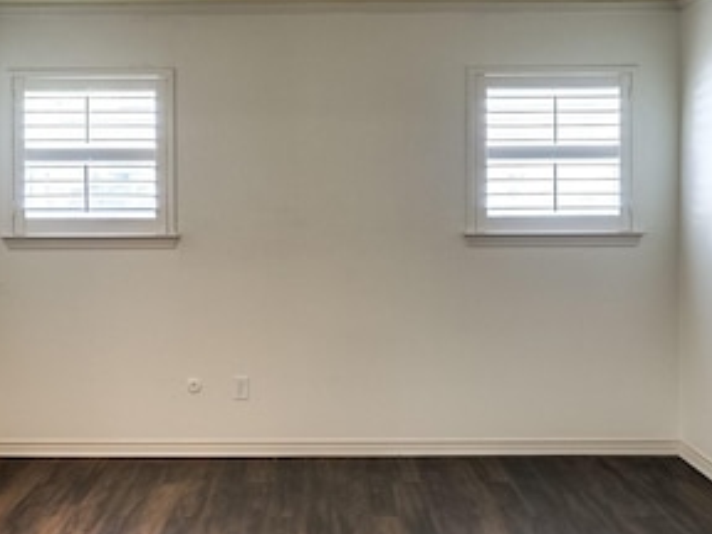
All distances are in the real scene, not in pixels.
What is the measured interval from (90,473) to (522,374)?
2.40 metres

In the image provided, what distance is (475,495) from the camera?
383 centimetres

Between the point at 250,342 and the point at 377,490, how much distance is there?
1064mm

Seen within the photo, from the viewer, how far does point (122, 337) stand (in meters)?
4.28

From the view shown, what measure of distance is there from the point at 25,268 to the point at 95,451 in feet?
3.58

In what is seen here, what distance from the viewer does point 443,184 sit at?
14.0 feet

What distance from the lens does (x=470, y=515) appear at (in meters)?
3.59

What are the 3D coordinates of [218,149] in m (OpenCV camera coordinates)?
(-0.77, -0.66, 4.21)

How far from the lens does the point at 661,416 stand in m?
4.45

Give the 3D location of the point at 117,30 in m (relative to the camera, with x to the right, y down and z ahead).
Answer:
(-1.33, -1.32, 4.13)

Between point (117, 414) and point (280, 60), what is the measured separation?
2.17 meters

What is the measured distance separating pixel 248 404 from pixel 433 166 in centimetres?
168

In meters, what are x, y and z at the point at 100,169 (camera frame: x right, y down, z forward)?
(-1.43, -0.55, 4.20)

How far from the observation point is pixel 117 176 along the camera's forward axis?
421 centimetres

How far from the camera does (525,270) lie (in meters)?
4.33

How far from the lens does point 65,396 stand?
4.31 meters

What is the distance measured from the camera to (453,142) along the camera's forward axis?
4.25 m

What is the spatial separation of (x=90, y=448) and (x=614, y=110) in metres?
3.49
